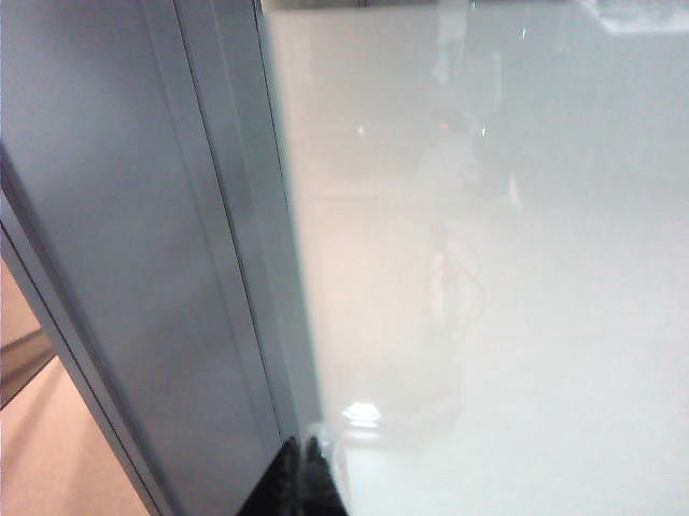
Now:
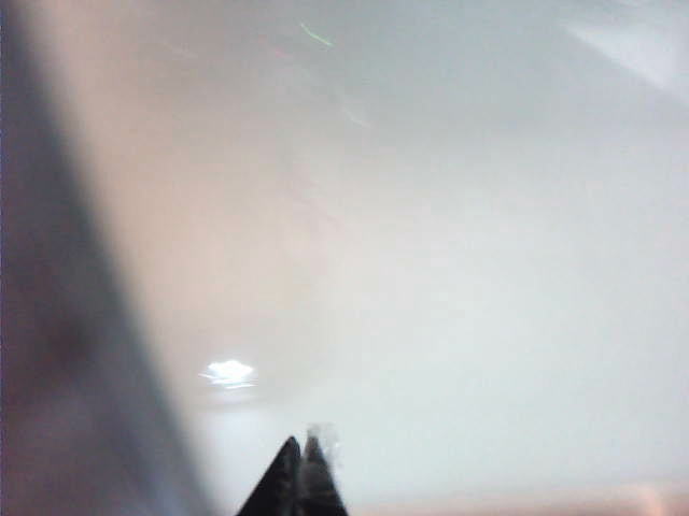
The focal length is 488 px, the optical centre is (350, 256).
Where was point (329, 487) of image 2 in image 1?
on the gripper
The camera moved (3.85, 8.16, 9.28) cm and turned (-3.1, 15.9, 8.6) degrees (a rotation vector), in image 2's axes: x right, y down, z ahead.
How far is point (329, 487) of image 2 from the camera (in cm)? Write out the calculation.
Match in image 1: it moves with the camera, so can't triangulate
Depth ≈ 8.1 cm
